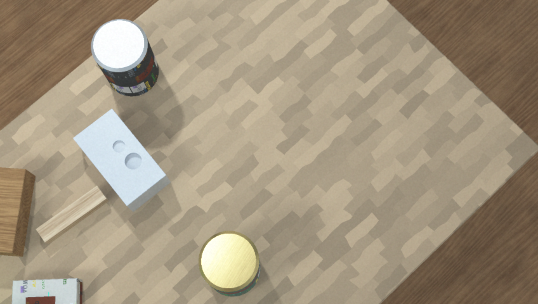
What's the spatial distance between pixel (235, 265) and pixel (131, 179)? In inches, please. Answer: 7.7 inches.
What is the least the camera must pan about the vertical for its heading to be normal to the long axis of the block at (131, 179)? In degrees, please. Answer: 50°.
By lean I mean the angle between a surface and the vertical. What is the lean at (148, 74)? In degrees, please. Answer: 0°.
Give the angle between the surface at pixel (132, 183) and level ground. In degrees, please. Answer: 0°.
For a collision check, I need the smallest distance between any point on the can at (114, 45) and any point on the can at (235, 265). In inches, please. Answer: 9.5 inches.
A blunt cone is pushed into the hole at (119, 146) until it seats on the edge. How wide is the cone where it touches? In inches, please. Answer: 0.7 inches.
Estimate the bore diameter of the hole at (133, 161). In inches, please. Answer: 0.9 inches.
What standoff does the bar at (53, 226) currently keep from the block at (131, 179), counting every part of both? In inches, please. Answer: 0.6 inches.
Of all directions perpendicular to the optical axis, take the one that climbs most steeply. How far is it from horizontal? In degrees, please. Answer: 14°.
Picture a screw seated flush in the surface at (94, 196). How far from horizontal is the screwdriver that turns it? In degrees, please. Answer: 90°.
